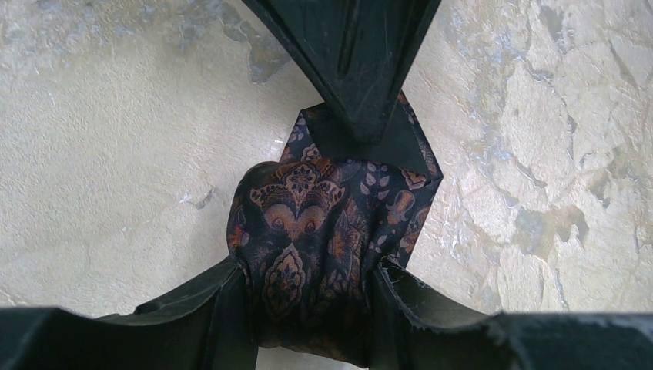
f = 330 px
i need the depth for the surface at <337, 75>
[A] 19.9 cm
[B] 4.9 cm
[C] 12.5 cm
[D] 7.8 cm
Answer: C
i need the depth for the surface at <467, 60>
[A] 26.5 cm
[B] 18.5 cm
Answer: B
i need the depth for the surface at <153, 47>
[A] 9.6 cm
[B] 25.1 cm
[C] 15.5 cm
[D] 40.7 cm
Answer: C
